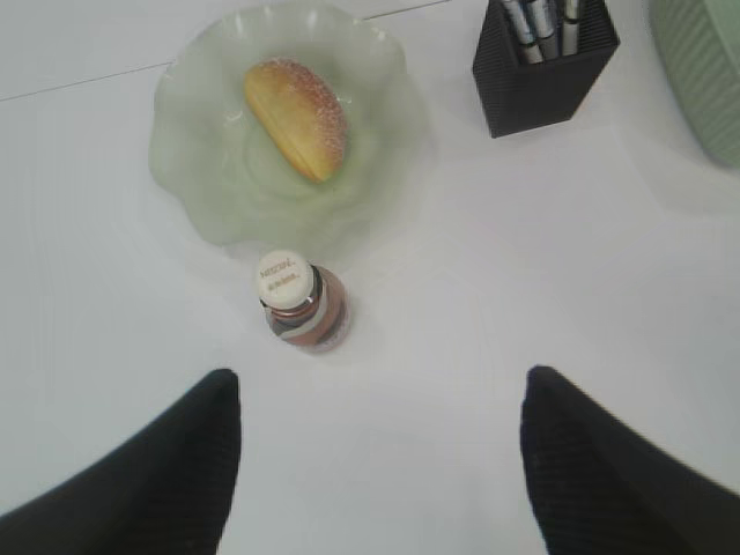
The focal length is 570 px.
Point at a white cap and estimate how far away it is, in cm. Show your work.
Pixel: (283, 271)
Endpoints: (285, 250), (285, 309)
Size in pixels = 309 - 250 = 59 px
Real size ≈ 3.2 cm
Distance from the camera = focal length * real size / size in pixels = 570 * 3.2 / 59 = 30.9 cm
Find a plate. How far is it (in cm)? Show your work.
Pixel: (214, 156)
Endpoints: (156, 109), (418, 142)
Size in pixels = sqrt((418 - 156)^2 + (142 - 109)^2) = 264 px
Real size ≈ 21.2 cm
Distance from the camera = focal length * real size / size in pixels = 570 * 21.2 / 264 = 45.8 cm
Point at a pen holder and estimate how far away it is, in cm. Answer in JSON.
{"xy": [525, 97], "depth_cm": 43.6}
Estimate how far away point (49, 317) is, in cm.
47.5
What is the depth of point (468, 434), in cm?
44.0
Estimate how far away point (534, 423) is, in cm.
11.0
